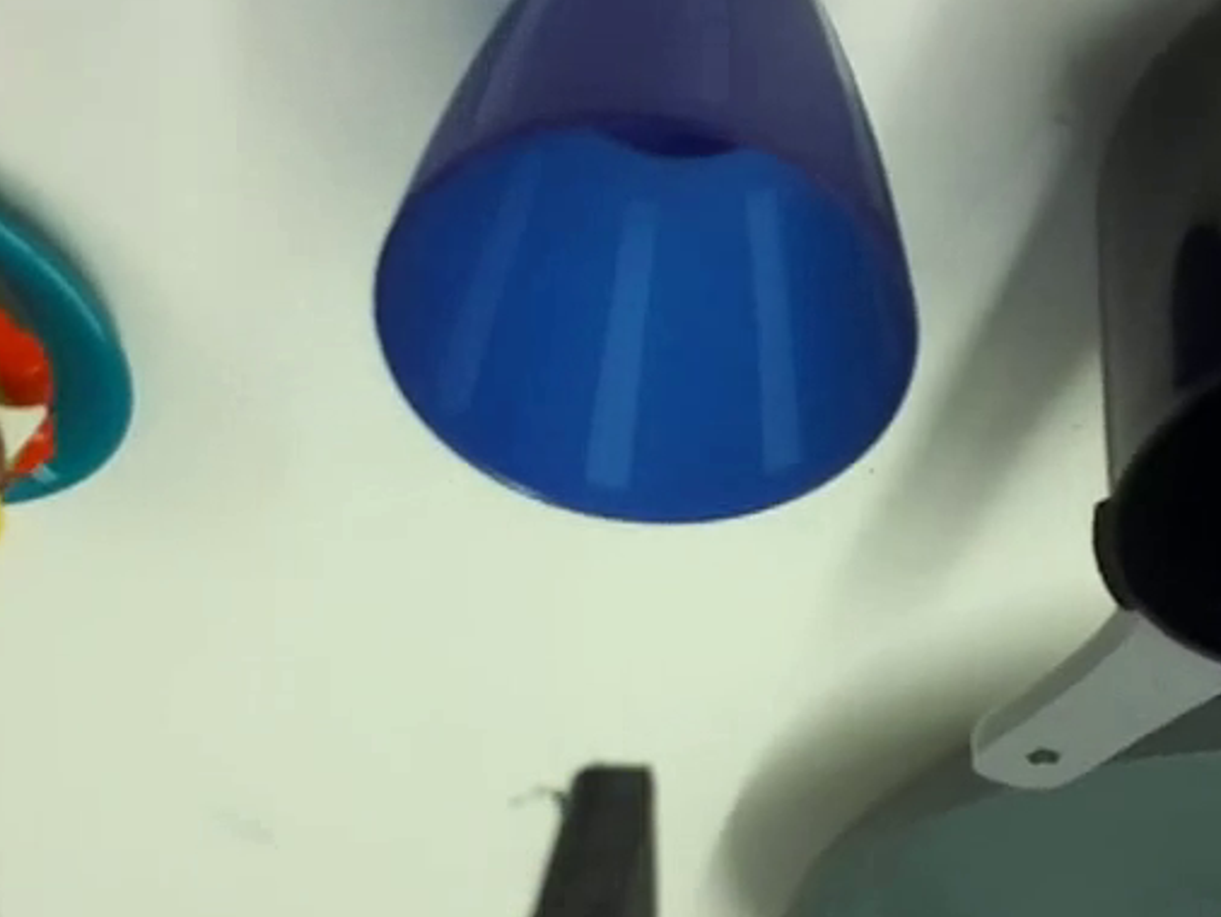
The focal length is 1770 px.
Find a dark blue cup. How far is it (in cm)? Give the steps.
Location: (708, 372)
Edges: (378, 292), (876, 156)
Size in pixels = √((876 − 378)² + (292 − 156)²) = 516 px
Physical size ≈ 7.1 cm
Distance = focal length × physical size / size in pixels = 1770 × 7.1 / 516 = 24.4 cm
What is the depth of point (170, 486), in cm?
39.2
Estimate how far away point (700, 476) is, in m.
0.268
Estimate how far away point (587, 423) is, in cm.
26.1
